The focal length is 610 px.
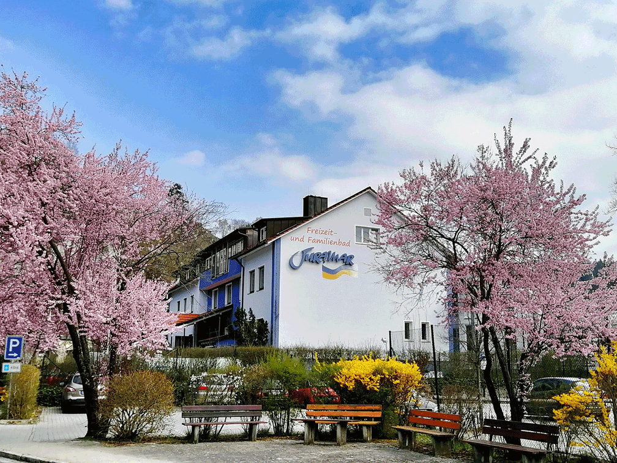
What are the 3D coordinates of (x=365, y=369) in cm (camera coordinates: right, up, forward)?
(130, -317, 1396)

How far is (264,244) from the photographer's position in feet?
116

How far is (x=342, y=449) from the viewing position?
40.3 ft

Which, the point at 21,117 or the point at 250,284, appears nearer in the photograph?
the point at 21,117

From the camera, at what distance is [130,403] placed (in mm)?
12891

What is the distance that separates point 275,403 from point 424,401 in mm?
6040

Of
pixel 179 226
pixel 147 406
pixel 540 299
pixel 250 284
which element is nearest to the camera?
pixel 540 299

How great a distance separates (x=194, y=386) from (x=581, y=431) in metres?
14.2

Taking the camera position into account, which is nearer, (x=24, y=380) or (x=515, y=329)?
(x=515, y=329)

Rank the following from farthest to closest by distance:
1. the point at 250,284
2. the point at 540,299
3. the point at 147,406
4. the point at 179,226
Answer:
the point at 250,284
the point at 179,226
the point at 147,406
the point at 540,299

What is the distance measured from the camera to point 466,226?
1183 centimetres

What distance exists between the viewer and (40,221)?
42.6ft

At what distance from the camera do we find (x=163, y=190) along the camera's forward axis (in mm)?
17052

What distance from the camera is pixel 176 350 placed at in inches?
993

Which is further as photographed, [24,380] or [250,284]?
[250,284]

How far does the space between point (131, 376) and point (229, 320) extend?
28.9 m

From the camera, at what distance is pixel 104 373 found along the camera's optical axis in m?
16.1

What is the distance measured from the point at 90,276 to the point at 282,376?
5.16 m

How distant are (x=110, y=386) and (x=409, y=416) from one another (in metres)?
6.58

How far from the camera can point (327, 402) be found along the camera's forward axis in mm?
14901

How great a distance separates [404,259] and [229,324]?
28589 millimetres

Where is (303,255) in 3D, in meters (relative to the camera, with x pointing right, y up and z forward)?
(-0.29, -1.35, 34.82)

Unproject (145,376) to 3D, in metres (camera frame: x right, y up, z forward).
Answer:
(-3.47, -3.11, 13.08)
